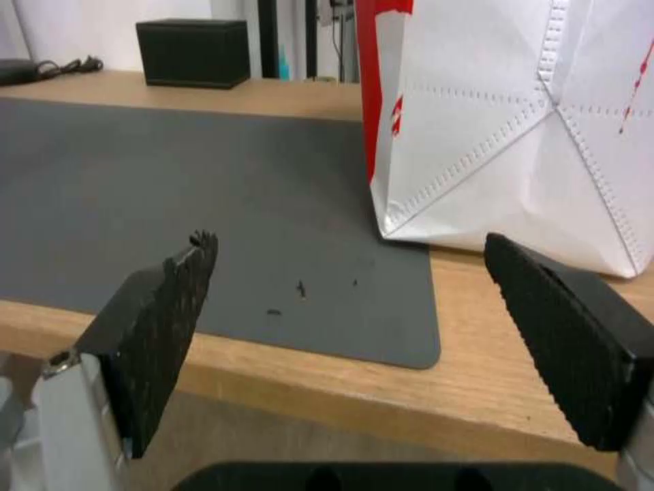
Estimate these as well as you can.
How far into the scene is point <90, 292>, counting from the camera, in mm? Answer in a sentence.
Along the camera's viewing axis, point <90, 292> is 240mm out.
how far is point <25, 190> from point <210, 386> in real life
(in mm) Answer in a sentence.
The vector from point <210, 386> to point <25, 190> has a length of 321mm.
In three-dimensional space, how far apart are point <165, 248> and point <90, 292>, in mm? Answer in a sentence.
The distance of point <165, 248> from point <90, 292> is about 59mm.
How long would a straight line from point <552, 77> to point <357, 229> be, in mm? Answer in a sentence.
Measured in 3D, the distance from point <552, 77> to point <357, 229> is 164mm.
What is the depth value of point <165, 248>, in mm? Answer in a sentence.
The camera sees point <165, 248> at a depth of 279mm.
